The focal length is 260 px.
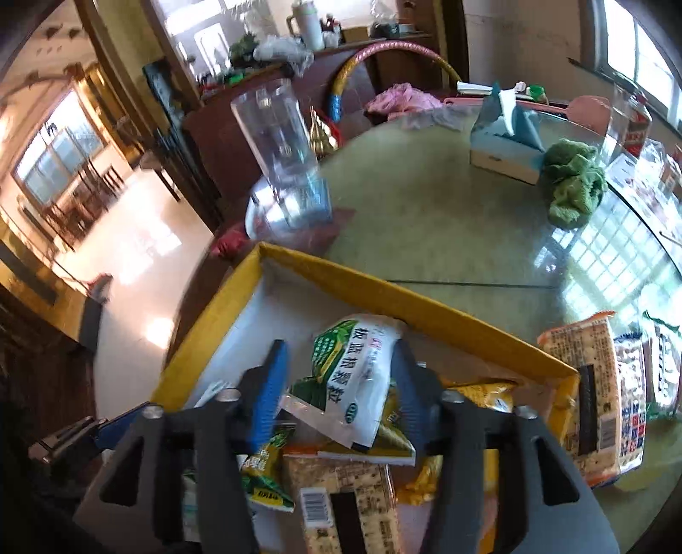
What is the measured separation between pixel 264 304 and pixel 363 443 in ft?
0.410

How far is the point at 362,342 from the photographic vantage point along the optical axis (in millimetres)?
133

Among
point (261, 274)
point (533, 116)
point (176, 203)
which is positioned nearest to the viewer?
point (261, 274)

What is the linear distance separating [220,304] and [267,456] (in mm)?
105

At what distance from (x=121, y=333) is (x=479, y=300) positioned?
1.918m

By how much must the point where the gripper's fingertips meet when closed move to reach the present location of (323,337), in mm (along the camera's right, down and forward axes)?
(-9, -5, 16)

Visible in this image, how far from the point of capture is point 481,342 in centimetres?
12.3

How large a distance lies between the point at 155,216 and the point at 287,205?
7.626ft

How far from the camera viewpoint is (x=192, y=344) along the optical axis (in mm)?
158

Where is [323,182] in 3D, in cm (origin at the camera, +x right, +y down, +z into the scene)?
(-1.7, -11.6, 29.3)

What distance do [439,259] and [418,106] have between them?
0.332 metres

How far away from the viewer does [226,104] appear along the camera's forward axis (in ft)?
2.519

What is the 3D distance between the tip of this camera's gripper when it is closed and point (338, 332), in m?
0.016

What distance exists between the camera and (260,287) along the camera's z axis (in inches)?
7.63

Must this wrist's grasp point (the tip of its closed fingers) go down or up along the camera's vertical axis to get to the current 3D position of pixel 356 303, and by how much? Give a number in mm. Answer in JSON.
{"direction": "up", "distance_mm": 22}

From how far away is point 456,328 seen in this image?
130mm

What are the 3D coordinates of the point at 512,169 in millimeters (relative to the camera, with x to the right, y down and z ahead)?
(189, -122, 221)

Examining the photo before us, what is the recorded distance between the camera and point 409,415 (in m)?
0.074

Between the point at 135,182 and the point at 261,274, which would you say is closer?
the point at 261,274

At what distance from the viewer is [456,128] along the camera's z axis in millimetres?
302

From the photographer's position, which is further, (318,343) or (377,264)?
(377,264)

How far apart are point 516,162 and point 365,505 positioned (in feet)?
1.052

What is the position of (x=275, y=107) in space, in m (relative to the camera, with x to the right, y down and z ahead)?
(-0.076, -0.211, 0.261)

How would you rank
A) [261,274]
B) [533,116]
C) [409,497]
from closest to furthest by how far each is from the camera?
[409,497]
[261,274]
[533,116]

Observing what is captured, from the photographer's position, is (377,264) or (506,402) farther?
(377,264)

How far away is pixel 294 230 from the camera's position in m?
0.263

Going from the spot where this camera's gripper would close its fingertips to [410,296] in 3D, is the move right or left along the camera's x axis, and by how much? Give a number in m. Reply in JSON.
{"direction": "right", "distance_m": 0.037}
